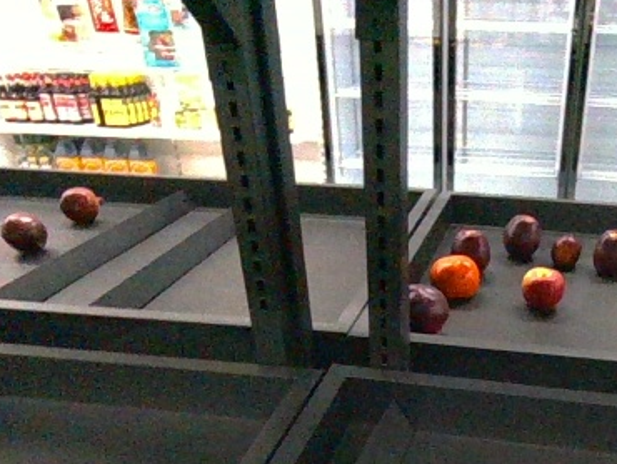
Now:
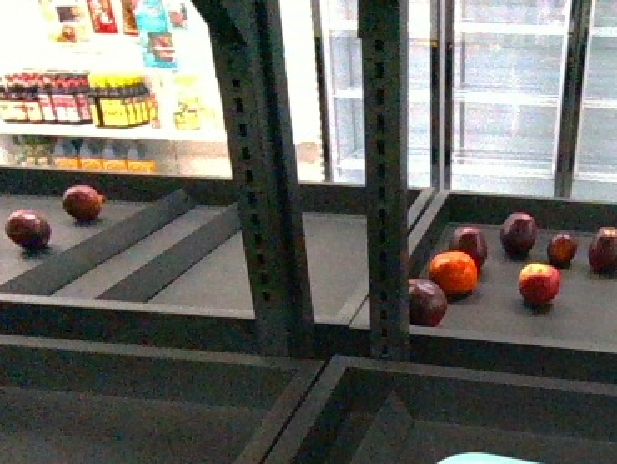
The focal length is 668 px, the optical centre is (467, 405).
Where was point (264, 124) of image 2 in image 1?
[259, 128]
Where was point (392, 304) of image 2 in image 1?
[392, 312]
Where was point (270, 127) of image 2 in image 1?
[266, 131]
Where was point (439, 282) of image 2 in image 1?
[440, 287]
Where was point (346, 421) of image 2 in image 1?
[344, 432]
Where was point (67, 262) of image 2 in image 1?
[63, 267]
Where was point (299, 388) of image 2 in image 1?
[296, 399]
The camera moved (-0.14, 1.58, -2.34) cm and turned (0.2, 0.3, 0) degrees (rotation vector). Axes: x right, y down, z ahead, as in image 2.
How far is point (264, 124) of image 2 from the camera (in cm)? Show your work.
Same point in image 1: (259, 128)
Lens distortion: small
Without the rotation = (259, 128) rotated by (-0.2, -0.3, 0) degrees = (255, 130)
Disparity in x = 255 - 264 = -9 px, too small to triangulate
Estimated depth ≈ 73.3 cm
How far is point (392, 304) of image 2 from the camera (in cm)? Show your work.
Same point in image 1: (392, 312)
Lens distortion: small
Without the rotation = (392, 312) rotated by (-0.2, -0.3, 0) degrees = (388, 314)
Disparity in y = 314 - 304 = 10 px
Pixels from centre = 314 - 405 = -91 px
Depth = (focal length × move down - pixels from centre × move ahead) / disparity = (668 × 1.58 - (-91) × (-2.34)) / 10 = (1055.44 - 212.94) / 10 = 842.5 / 10 = 84.2 cm
